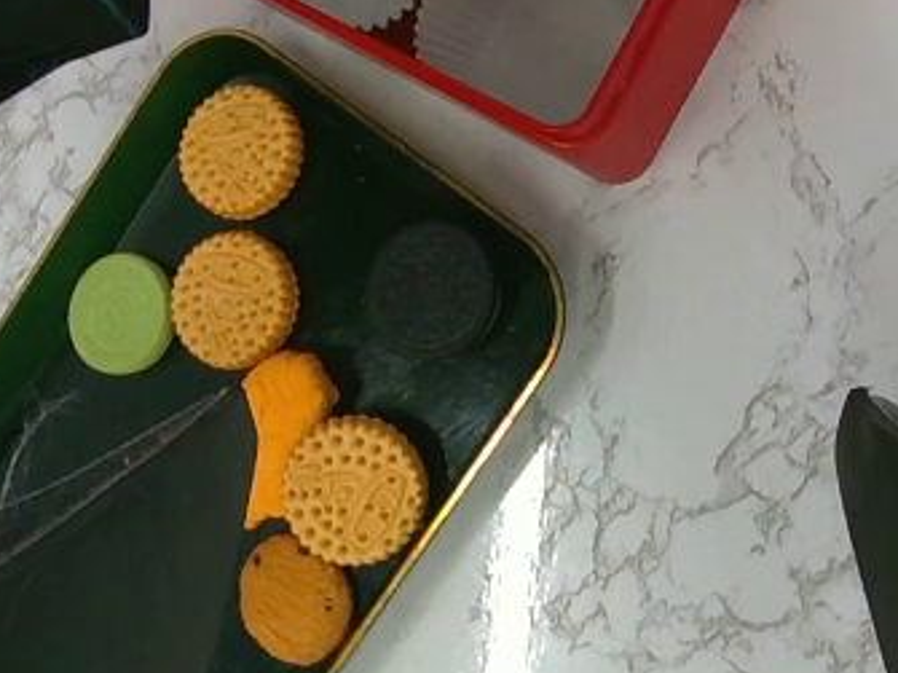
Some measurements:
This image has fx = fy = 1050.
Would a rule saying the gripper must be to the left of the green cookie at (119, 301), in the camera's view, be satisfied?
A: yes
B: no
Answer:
B
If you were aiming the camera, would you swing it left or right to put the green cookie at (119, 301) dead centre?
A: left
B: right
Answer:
A
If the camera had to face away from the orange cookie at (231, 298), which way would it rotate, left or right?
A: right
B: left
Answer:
A
